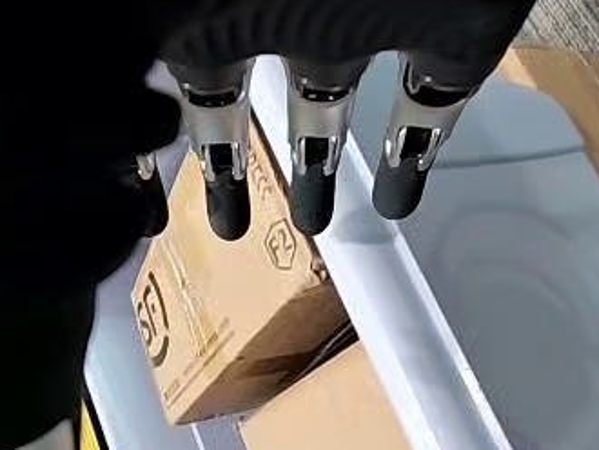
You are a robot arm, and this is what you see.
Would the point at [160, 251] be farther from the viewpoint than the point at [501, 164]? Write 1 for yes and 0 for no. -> 1
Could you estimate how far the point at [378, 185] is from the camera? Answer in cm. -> Roughly 17.3 cm
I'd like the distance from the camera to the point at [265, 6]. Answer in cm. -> Roughly 7.4 cm
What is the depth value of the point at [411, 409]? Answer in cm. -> Roughly 19.4 cm
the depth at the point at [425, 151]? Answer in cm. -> Roughly 15.2 cm
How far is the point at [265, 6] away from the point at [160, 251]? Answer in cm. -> Roughly 37.7 cm
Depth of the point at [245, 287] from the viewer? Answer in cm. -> Roughly 34.5 cm
